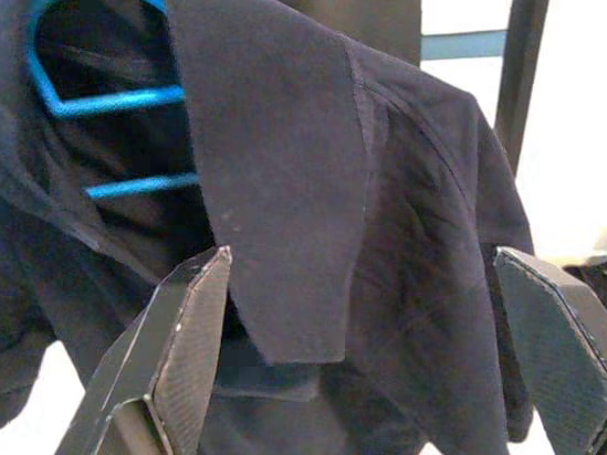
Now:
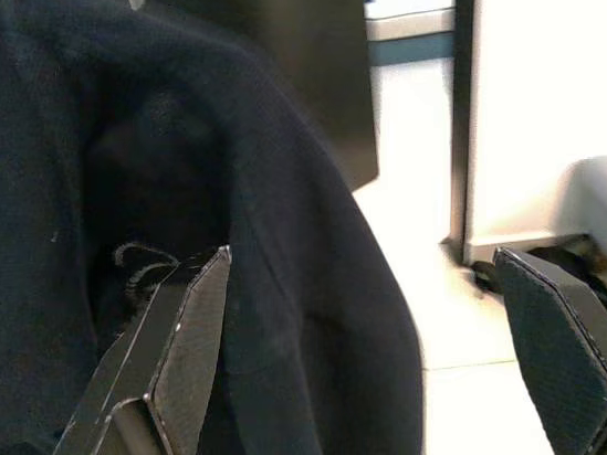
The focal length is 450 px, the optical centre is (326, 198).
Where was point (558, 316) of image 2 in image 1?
on the gripper
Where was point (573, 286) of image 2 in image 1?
on the gripper
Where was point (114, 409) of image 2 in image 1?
on the gripper
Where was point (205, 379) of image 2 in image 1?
on the gripper
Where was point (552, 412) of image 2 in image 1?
on the gripper
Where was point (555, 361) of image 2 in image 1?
on the gripper
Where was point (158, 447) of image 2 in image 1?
on the gripper
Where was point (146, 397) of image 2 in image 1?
on the gripper
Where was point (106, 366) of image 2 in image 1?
on the gripper
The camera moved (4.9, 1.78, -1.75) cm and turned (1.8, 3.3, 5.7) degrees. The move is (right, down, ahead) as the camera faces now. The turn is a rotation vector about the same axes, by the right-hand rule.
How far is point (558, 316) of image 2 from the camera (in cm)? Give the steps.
In image 1: it moves with the camera, so can't triangulate
Depth by eye ≈ 8.2 cm
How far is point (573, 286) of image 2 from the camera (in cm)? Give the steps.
In image 1: it moves with the camera, so can't triangulate
Depth by eye ≈ 8.6 cm
